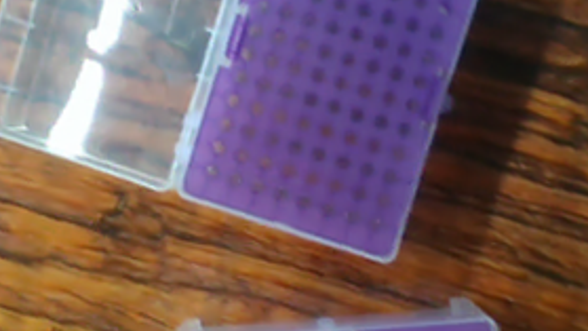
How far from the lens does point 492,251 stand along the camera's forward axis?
0.385 m

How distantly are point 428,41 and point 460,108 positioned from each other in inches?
2.08

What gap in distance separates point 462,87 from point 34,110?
17.3 centimetres

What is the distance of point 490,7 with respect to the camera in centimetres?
38.2

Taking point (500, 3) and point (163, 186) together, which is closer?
point (163, 186)

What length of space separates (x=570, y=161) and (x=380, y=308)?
9.6 cm

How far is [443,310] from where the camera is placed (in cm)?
38.0

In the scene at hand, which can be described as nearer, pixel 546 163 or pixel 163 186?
pixel 163 186

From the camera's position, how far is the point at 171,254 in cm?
38.9

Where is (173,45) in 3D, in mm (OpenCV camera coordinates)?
(-49, -49, 385)

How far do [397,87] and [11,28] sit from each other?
0.517ft

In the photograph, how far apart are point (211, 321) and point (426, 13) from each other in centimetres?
15.2

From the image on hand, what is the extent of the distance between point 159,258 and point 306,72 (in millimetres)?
105

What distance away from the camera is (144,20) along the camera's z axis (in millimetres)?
384

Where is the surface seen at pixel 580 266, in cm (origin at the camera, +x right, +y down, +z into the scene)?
(11.5, 4.1, 38.4)

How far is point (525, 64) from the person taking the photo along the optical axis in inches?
15.05

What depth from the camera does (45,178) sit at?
0.390 metres

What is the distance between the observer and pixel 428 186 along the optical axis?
0.385 m

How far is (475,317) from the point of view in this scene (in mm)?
344

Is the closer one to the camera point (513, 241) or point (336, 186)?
point (336, 186)

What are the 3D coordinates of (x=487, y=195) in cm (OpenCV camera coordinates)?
(7.8, 1.2, 38.5)
